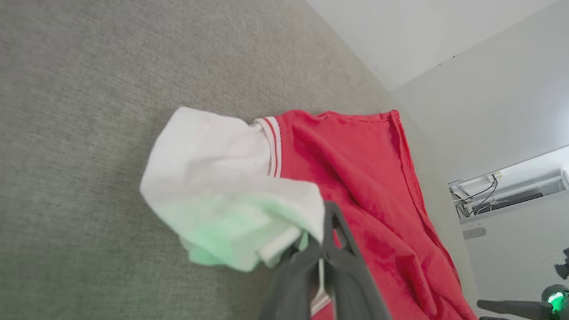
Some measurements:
How much more distant than pixel (96, 178) is pixel (260, 36)? A rough figure will do.
about 5 inches
I want to know how far pixel (60, 249) is from the camera. A rough figure will do.
about 5 inches
depth of pixel (364, 49)
A rough figure will do.
about 27 inches
Report the depth value at pixel (28, 35). A rough figure will do.
about 5 inches
Using depth, how far is pixel (260, 36) from pixel (28, 35)? A rough figure will do.
about 6 inches
Can you tell how far pixel (309, 14) is from the camera? A rough figure will do.
about 13 inches
